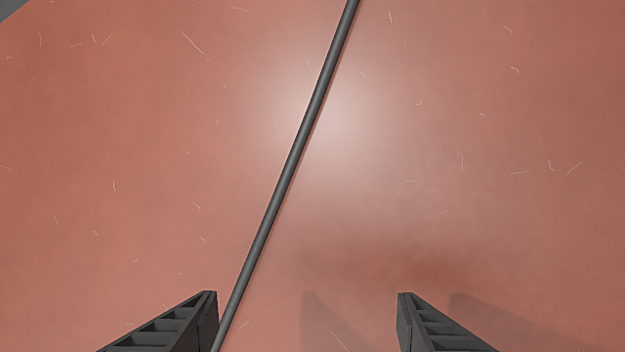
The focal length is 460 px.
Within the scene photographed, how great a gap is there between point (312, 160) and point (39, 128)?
16.6cm

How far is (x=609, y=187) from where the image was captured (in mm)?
191

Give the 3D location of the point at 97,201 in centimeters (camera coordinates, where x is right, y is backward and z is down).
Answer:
(-12.1, -25.7, 1.5)

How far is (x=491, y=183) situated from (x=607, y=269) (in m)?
0.058

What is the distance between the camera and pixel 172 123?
0.243 meters

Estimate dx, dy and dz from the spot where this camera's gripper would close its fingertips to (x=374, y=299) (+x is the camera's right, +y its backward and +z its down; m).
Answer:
(0.032, -0.057, 0.012)

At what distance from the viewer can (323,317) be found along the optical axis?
224 millimetres

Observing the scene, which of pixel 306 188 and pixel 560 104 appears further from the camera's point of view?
pixel 306 188

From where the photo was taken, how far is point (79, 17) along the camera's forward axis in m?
0.257

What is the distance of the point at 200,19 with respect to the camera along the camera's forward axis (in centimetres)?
23.7

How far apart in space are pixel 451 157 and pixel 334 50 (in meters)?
0.074

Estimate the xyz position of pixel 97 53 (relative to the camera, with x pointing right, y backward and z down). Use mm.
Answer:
(-120, -254, -68)

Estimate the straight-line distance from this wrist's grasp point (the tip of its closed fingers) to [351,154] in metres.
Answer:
0.084

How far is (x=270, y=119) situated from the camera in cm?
22.9

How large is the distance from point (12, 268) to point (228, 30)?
0.632ft

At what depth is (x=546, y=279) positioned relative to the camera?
0.650ft

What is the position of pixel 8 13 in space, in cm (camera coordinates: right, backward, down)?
(-18.0, -27.0, -9.6)

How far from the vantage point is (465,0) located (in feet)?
0.669

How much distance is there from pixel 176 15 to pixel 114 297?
15.9 centimetres

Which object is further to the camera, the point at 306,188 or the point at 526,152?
the point at 306,188

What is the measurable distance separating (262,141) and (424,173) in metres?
0.081

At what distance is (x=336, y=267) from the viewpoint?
222 millimetres
